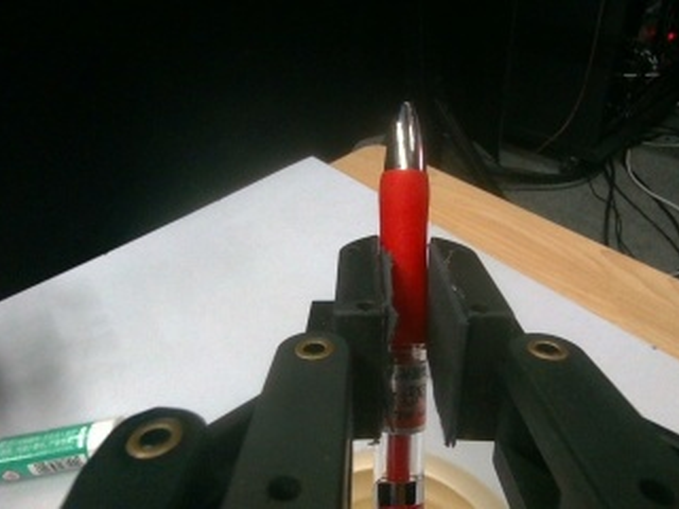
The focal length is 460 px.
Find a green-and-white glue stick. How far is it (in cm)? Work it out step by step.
Pixel: (32, 454)
Edges: (29, 433), (37, 476)
Size in the image = sqrt((37 - 29)^2 + (476 - 433)^2) = 44 px
Actual size: about 2.6 cm
Depth = focal length * actual size / size in the image = 460 * 2.6 / 44 = 27.2 cm
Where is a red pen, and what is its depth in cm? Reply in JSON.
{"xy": [404, 179], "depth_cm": 10.4}
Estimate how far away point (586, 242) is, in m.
0.414
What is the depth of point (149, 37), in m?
0.550
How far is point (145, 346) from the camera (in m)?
0.351
